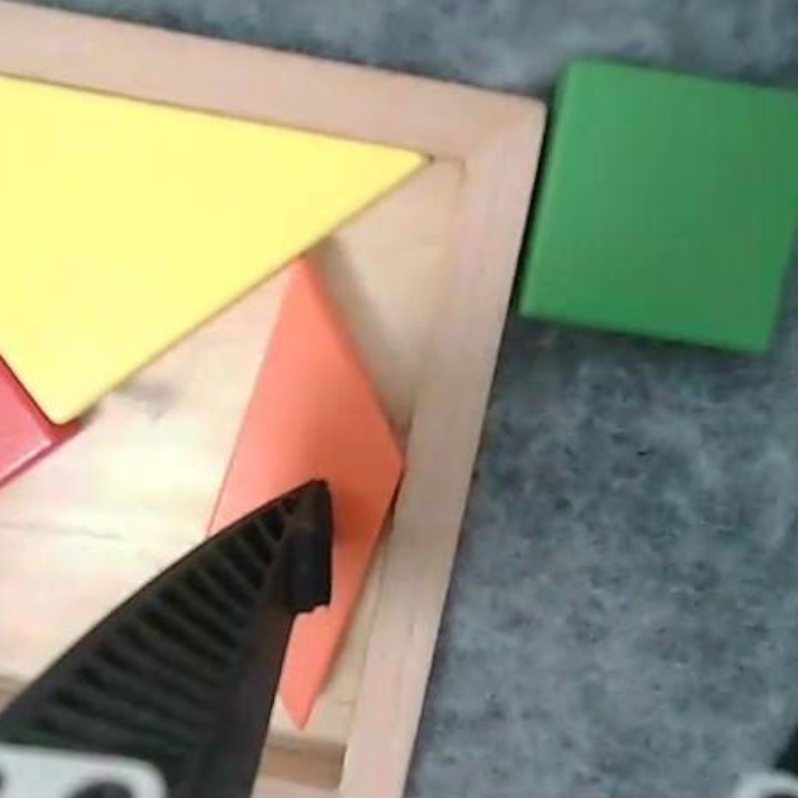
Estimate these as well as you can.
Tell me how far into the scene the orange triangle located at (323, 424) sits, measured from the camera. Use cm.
13.5 cm from the camera.
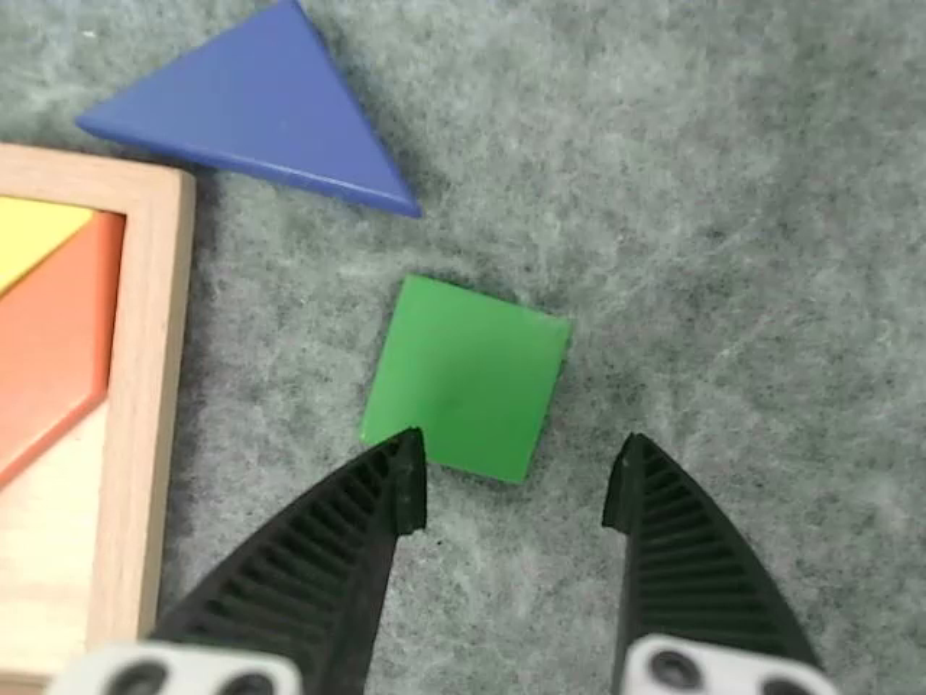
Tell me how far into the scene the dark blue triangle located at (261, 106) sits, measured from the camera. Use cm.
13.2 cm from the camera.
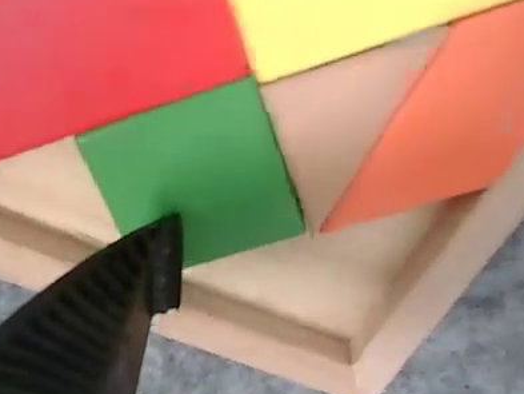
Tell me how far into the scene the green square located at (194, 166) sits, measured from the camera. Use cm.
12.0 cm from the camera.
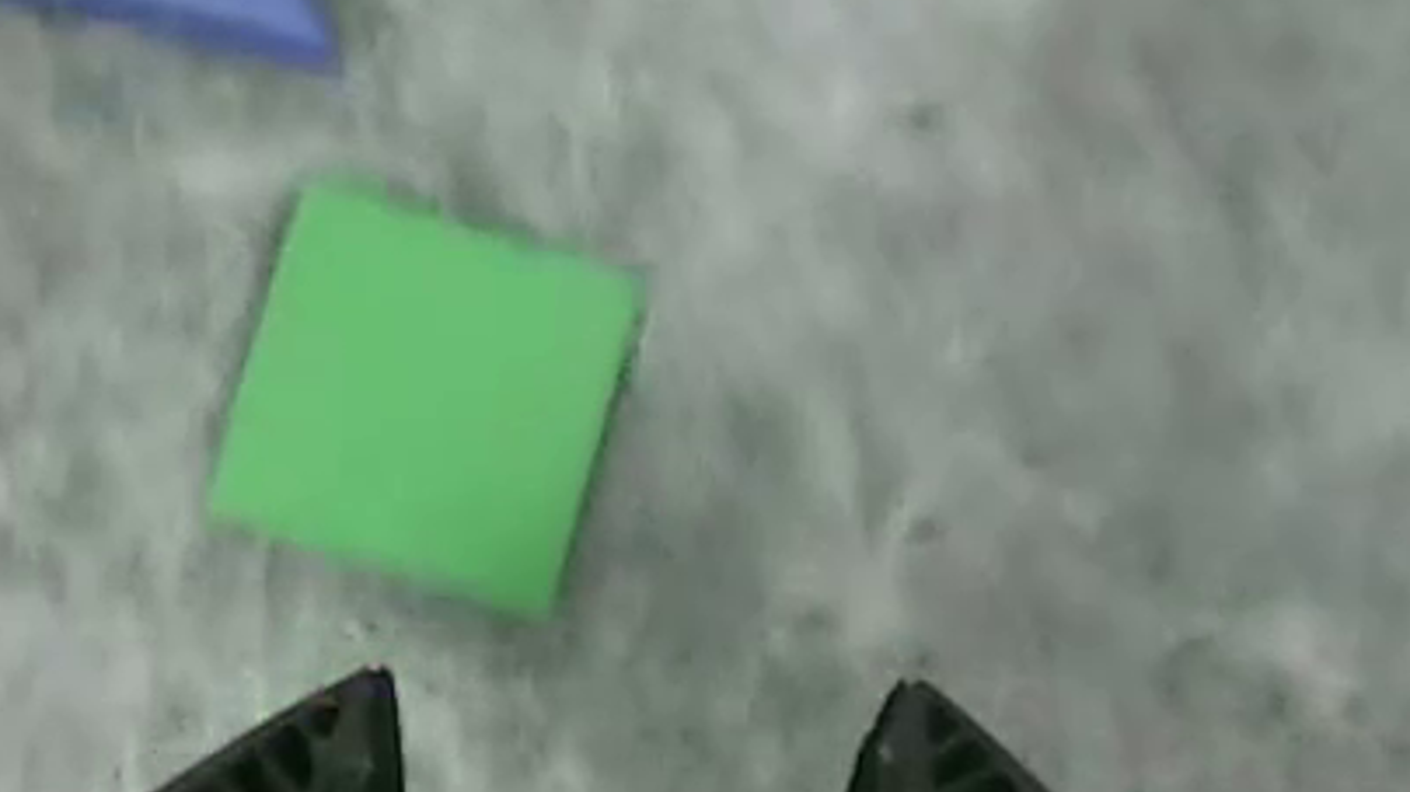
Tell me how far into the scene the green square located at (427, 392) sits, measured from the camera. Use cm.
16.1 cm from the camera.
